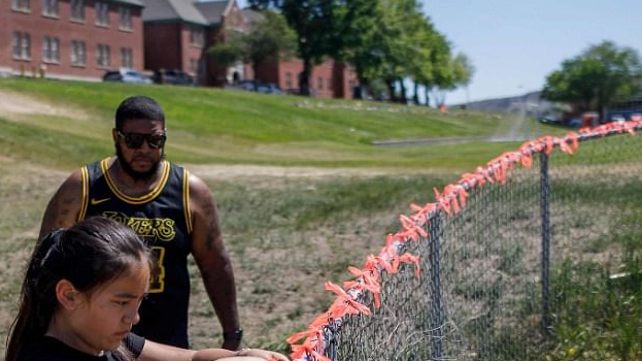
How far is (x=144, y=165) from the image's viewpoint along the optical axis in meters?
4.08

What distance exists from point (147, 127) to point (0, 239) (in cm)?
924

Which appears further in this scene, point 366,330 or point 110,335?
point 366,330

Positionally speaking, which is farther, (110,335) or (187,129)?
(187,129)

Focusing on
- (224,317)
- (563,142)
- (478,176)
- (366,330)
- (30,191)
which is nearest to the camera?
(366,330)

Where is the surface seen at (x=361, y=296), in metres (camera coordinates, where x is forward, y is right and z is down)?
(3.31, 0.14, 0.40)

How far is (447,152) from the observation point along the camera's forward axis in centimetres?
3097

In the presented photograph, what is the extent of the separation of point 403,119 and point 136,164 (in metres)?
65.0

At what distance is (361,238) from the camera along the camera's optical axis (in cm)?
1189

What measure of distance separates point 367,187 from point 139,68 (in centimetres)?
6499

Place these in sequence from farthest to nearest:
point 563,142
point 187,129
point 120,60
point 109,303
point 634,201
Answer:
point 120,60
point 187,129
point 634,201
point 563,142
point 109,303

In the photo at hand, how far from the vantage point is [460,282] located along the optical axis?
19.4ft

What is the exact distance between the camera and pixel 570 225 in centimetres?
873

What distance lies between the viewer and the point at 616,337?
660cm

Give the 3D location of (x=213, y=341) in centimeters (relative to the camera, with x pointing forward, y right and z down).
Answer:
(828, -94, 141)

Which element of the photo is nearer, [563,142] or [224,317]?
[224,317]

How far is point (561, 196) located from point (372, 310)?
5347 millimetres

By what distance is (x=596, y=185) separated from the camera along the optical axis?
9.63m

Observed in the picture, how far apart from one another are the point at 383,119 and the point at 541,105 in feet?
61.9

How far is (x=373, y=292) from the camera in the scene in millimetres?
3275

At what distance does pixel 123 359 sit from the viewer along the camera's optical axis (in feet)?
8.47

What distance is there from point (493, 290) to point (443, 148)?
28.5 metres

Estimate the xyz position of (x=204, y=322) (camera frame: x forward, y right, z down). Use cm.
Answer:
(892, -110, 134)
